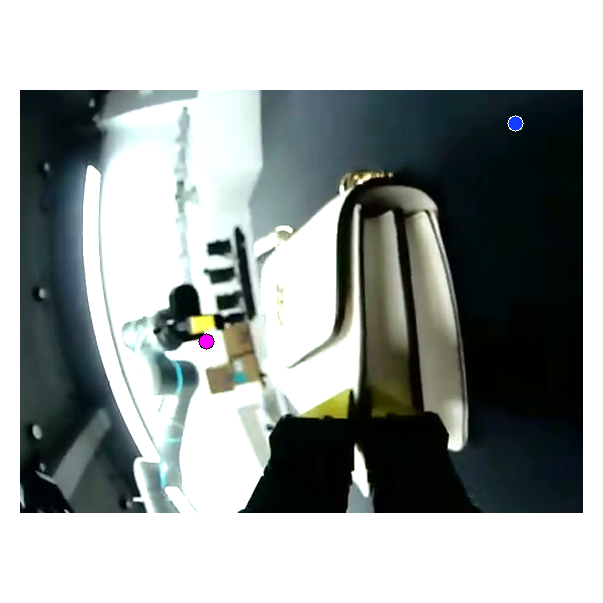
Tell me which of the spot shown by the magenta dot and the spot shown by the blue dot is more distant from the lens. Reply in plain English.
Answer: The spot shown by the magenta dot, I'd say.
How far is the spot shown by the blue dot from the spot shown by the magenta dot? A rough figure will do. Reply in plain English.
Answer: Best guess: 2831 mm.
